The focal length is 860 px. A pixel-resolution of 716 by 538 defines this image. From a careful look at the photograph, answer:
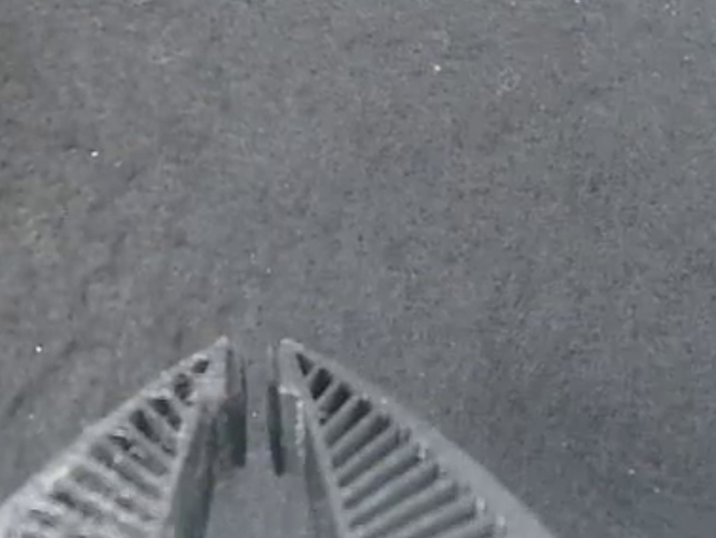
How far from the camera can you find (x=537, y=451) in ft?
0.60

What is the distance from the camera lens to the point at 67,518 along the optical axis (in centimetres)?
9.8

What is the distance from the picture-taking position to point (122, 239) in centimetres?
20.5

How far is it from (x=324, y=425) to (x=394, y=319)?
3.17 inches

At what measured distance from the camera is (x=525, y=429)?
0.609ft

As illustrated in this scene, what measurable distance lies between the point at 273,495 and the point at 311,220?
6.5cm

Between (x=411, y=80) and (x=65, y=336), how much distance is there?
10.8 centimetres

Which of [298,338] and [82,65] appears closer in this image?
[298,338]

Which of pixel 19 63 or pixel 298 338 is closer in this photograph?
pixel 298 338

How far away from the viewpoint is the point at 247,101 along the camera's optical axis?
0.728 ft

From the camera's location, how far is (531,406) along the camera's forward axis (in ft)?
0.62

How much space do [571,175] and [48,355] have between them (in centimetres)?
13.1

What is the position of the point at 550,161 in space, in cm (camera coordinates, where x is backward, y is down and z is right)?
(-21.4, -2.6, 4.7)

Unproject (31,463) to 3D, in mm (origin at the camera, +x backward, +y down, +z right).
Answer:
(-180, 41, -70)

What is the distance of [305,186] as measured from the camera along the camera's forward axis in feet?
0.69

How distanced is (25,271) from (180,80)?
0.07 metres

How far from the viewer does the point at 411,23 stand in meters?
0.23

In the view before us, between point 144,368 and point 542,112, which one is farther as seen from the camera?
point 542,112

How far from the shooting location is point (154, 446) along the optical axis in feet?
0.37

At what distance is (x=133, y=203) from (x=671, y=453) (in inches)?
5.31

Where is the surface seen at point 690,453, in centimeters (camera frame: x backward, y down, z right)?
(-18.4, 3.8, 6.9)
